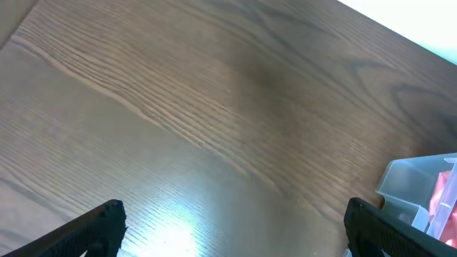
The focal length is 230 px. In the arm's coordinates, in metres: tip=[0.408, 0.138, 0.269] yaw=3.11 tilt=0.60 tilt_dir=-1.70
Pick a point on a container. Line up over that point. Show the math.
Container: pixel (410, 181)
Spot straight below the gripper: (216, 174)
Gap right in the image ~ 0.312 m
Gap up in the image ~ -0.008 m
Image right, in the arm's axes = (cos(yaw), sin(yaw)) = (cos(3.11), sin(3.11)) = (-1.000, 0.032)
Image up, in the arm's axes = (-sin(yaw), cos(yaw)) = (-0.032, -1.000)
Move = gap right * image right + gap up * image up = 0.312 * (-1.000, 0.032) + (-0.008) * (-0.032, -1.000) = (-0.312, 0.018) m
New position = tip + move = (0.408, 0.138) + (-0.312, 0.018) = (0.096, 0.156) m
Length of the move = sqrt((-0.312)**2 + 0.018**2) = 0.313 m
Lined up already (within 0.02 m)? 0.313 >= 0.02, so no
